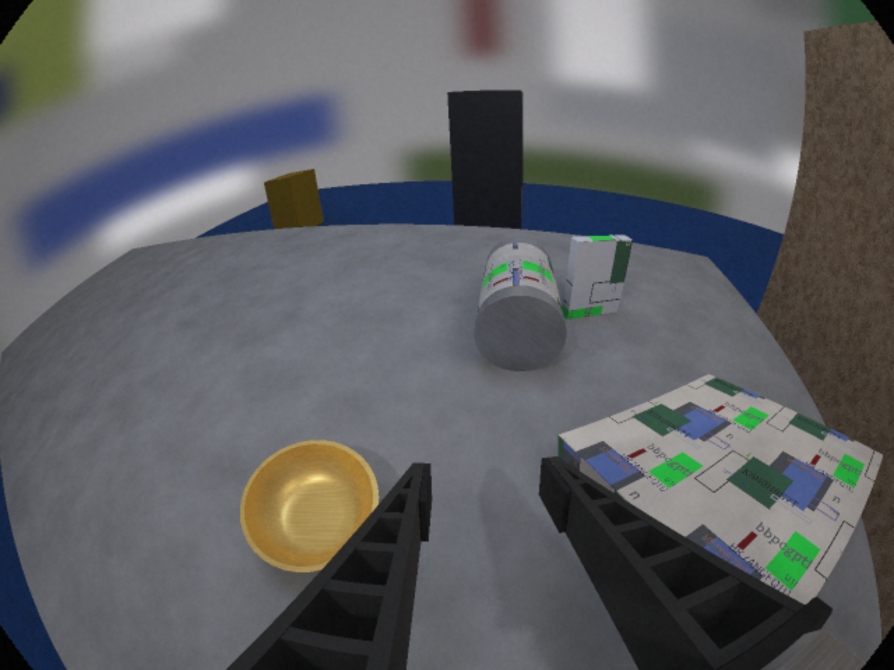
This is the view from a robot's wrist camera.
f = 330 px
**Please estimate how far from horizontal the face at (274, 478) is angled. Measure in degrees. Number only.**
59

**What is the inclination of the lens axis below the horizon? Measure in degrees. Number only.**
36

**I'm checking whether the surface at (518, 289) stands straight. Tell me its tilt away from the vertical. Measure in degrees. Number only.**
85

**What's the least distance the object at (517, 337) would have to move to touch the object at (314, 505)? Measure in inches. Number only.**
5

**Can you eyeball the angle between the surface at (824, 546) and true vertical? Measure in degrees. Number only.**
68

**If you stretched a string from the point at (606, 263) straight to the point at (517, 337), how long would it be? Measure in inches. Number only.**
5

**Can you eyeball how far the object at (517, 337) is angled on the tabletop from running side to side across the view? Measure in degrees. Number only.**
80

